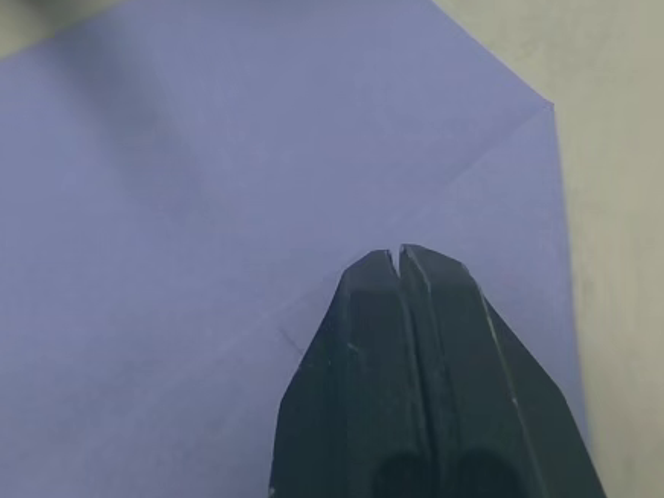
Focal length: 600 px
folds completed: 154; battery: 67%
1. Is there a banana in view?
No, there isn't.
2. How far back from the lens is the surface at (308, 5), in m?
0.125 m
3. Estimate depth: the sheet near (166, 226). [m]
0.100 m
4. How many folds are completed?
154 folds
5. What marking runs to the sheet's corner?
A faint diagonal crease runs to the corner.
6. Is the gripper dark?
Yes, the gripper's jaws are dark.
